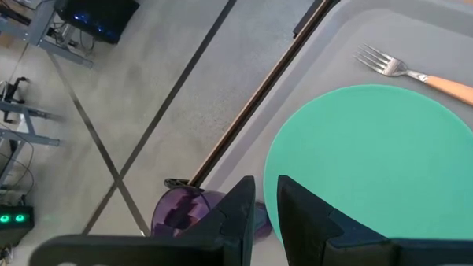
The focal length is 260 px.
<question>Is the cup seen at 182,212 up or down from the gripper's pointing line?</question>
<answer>You'd move down.</answer>
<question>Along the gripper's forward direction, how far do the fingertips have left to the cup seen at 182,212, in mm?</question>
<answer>149 millimeters.</answer>
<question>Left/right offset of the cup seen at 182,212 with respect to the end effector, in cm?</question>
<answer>I'd say 7.5 centimeters to the left.</answer>
